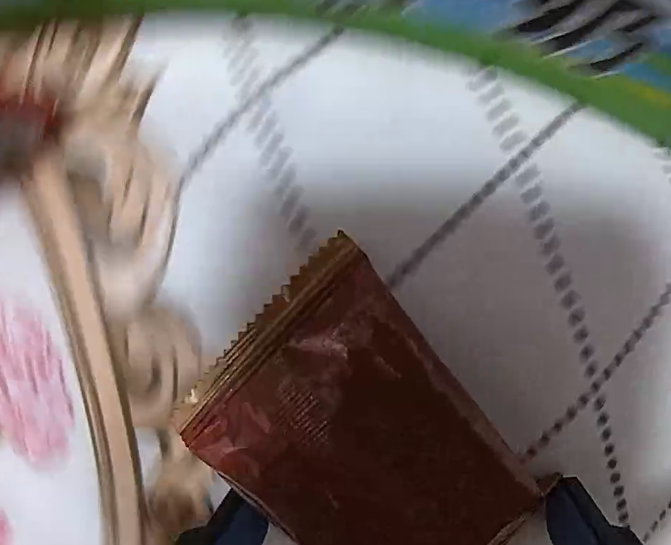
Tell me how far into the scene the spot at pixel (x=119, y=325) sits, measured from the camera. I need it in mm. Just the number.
90
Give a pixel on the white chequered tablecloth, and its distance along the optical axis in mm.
(x=586, y=244), 96 millimetres
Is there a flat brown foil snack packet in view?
yes
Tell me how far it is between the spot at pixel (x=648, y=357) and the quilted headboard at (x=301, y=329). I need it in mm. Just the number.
not in this picture
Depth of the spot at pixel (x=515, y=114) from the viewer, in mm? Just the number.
100
